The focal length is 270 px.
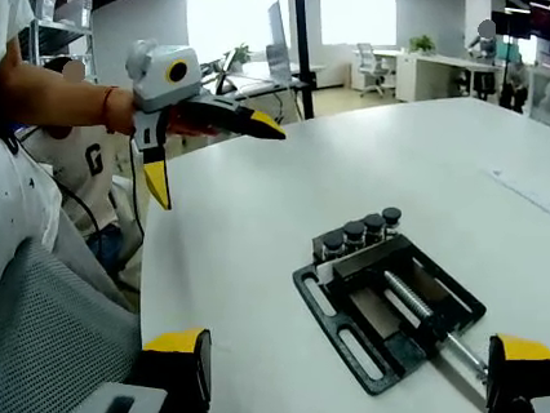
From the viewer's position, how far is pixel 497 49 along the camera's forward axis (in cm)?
235.4

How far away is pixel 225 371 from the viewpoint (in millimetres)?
209

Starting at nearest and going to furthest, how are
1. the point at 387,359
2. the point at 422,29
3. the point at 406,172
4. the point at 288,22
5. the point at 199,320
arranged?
the point at 387,359, the point at 199,320, the point at 406,172, the point at 288,22, the point at 422,29

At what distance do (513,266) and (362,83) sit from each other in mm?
4544

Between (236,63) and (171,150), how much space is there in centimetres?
119.9

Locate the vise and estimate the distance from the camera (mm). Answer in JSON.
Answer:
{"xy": [387, 303], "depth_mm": 206}

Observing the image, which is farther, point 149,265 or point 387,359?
point 149,265

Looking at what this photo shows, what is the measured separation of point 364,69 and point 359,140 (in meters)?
4.001

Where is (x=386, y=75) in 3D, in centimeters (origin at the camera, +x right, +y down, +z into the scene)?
(168.5, -213.4, 375.7)

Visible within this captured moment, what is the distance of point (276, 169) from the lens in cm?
50.9

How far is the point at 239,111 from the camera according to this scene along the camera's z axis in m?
0.294

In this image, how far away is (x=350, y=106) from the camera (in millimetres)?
3512

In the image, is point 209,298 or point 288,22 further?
point 288,22

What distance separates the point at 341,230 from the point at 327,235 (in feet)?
0.052

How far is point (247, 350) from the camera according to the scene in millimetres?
224

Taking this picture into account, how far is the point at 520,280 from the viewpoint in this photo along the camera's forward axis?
0.656ft

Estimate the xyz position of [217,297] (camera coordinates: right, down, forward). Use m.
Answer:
(-0.066, 0.097, 0.282)

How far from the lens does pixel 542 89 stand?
105.9cm
